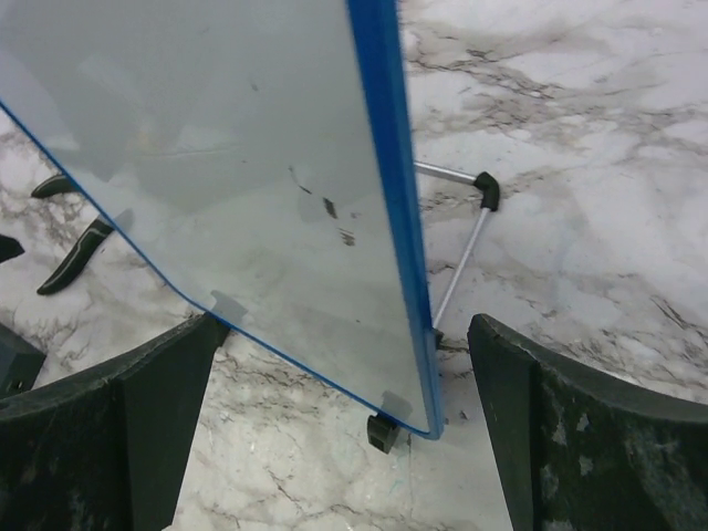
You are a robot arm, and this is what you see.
Q: depth of the surface at [129, 141]
A: Approx. 0.15 m
Q: Range to the surface at [419, 131]?
A: Approx. 0.30 m
Q: Between the surface at [350, 229] and the surface at [245, 372], how far is it?
A: Approx. 0.22 m
Q: the depth at the surface at [565, 259]?
A: Approx. 0.24 m
